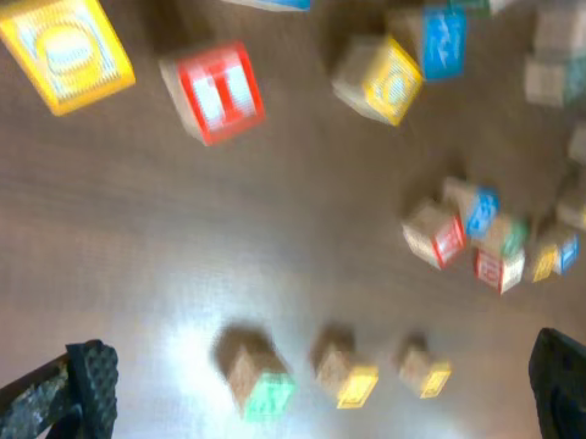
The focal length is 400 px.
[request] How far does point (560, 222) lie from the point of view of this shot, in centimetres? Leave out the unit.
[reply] 42.3
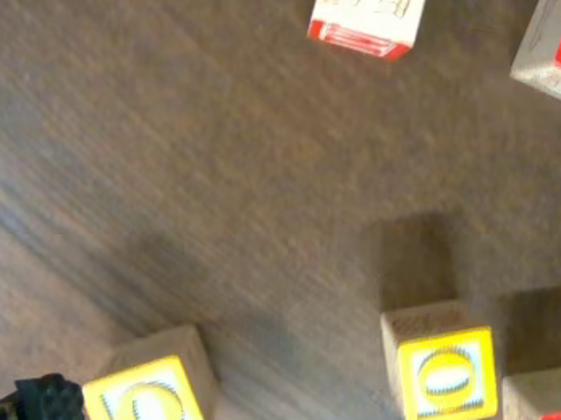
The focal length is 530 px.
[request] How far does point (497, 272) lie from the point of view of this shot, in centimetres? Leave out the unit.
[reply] 19.0
